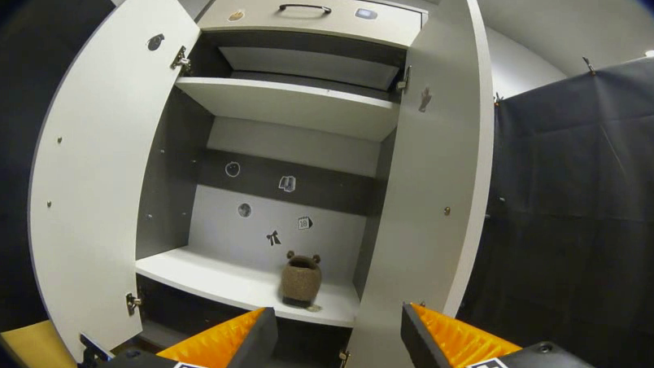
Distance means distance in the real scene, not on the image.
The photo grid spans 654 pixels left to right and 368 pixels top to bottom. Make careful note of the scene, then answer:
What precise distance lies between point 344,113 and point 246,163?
1.135 feet

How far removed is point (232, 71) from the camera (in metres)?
0.706

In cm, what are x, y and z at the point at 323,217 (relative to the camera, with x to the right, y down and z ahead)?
(-1.1, 10.8, 72.4)

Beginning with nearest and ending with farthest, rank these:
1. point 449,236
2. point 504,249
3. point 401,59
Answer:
point 449,236, point 401,59, point 504,249

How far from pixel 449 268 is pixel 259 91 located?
0.478m

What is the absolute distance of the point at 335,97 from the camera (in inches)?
18.25

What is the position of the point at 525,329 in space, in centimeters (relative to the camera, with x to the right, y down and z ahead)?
(72.0, 59.2, 58.0)

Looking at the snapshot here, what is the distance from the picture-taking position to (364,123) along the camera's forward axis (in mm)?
592

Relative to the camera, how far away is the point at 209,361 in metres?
0.075

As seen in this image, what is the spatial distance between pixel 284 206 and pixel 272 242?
0.403ft

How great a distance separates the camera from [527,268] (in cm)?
69.6

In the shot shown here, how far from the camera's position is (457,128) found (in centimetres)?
22.5

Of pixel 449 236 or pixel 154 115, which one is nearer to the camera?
pixel 449 236

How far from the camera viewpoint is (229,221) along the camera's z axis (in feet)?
2.338

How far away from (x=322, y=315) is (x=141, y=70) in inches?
23.74

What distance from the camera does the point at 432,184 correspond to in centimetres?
26.2

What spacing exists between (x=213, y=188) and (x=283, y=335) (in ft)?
1.679

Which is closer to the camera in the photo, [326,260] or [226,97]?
[226,97]

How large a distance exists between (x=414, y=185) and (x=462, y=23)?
24.5 cm

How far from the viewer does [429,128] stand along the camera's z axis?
297mm

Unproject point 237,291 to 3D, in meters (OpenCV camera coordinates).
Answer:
(-0.182, 0.245, 0.459)

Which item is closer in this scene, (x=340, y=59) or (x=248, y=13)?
(x=248, y=13)

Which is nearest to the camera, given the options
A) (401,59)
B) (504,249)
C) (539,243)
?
(401,59)
